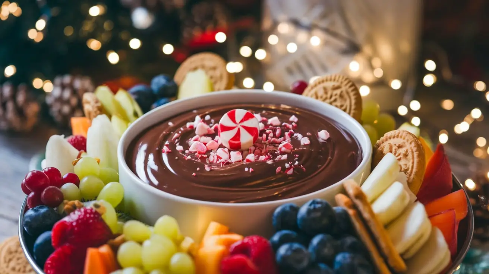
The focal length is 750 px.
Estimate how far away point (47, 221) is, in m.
0.48
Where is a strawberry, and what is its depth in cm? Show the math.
Pixel: (81, 229)
Opposite edges: (52, 233), (108, 226)
Span in the image = sqrt((108 - 52)^2 + (233 - 226)^2) = 56 px
Real span: about 3.5 cm
Distance = focal length * real span / span in the image = 750 * 3.5 / 56 = 46.9 cm
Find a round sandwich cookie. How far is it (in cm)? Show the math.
Pixel: (403, 155)
Opposite edges: (385, 133), (422, 181)
Span in the image = sqrt((422 - 385)^2 + (181 - 133)^2) = 61 px
Real span: about 4.1 cm
Distance = focal length * real span / span in the image = 750 * 4.1 / 61 = 50.4 cm
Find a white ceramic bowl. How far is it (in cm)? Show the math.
Pixel: (227, 212)
Opposite edges: (125, 193), (368, 136)
Span in the image = sqrt((368 - 125)^2 + (193 - 136)^2) = 250 px
Real span: about 16.5 cm
Distance = focal length * real span / span in the image = 750 * 16.5 / 250 = 49.5 cm
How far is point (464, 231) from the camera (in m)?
0.51
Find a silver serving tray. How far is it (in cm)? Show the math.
Pixel: (460, 247)
Opposite edges: (18, 236), (470, 230)
Span in the image = sqrt((470 - 18)^2 + (236 - 230)^2) = 452 px
Real span: about 29.5 cm
Distance = focal length * real span / span in the image = 750 * 29.5 / 452 = 48.9 cm
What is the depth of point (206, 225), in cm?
48.2
